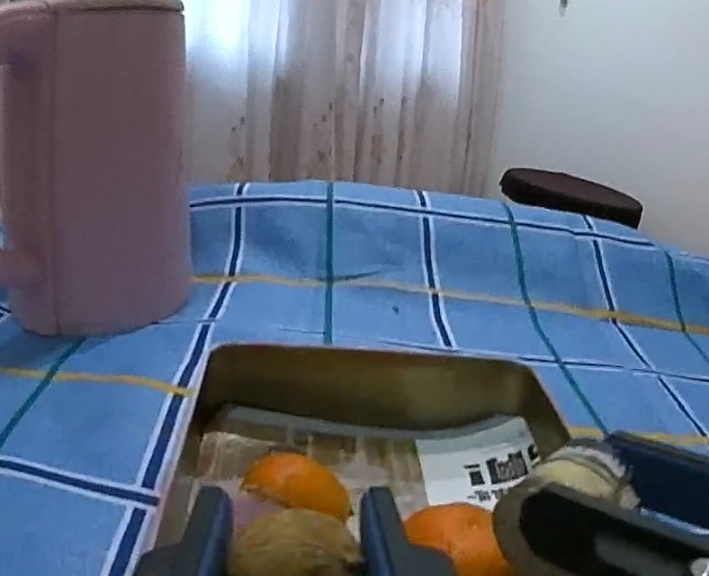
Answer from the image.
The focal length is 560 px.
The camera depth at the spot at 223,405 is 24.8 centimeters.
Between the spot at 681,397 and the spot at 479,406, the distance is 18.2 centimeters.
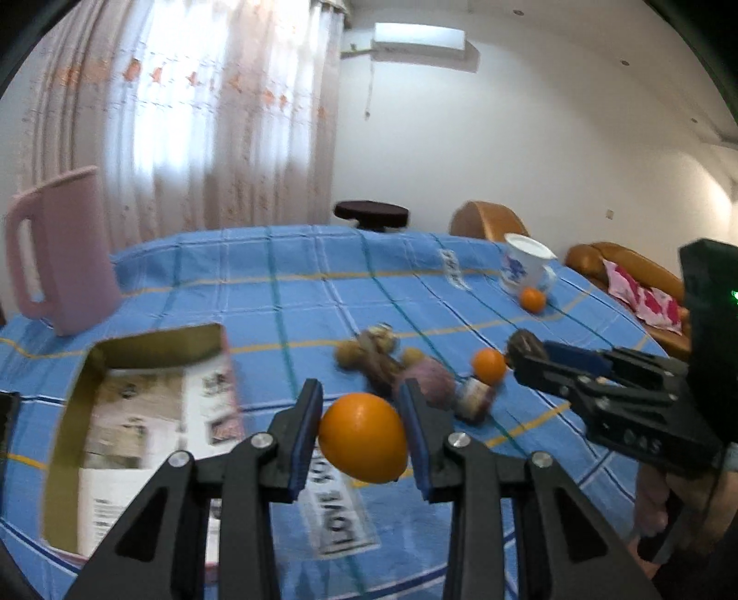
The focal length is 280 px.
The camera depth at the spot at 412,553 is 12.2 centimeters.
Between the spot at 534,156 and the spot at 269,105, the distance is 227.8 centimeters.
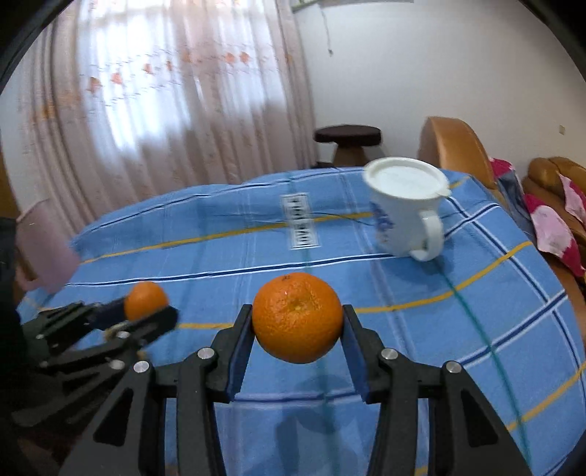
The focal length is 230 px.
The camera depth at the spot at 412,164 is 24.5 centimeters.
Between the spot at 283,343 and the spot at 460,187, the distance is 33.6 centimeters.
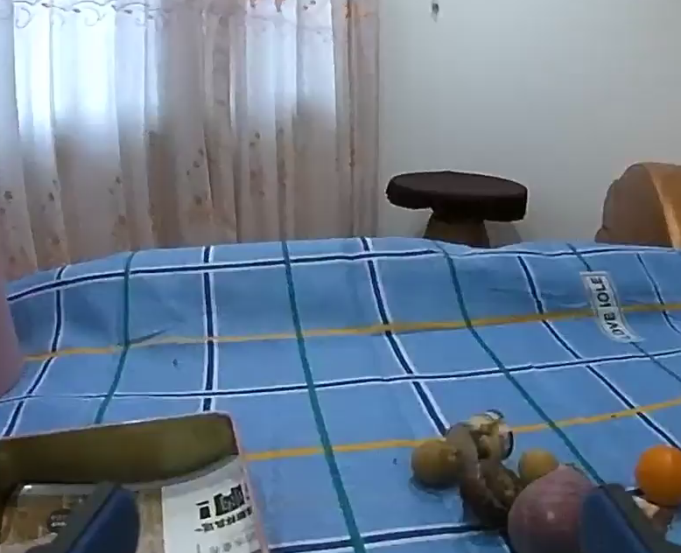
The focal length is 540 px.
The camera depth at the spot at 93,73 is 115.2 centimeters.
Between the spot at 106,35 and the spot at 93,73, the distance is 10.3 centimeters.
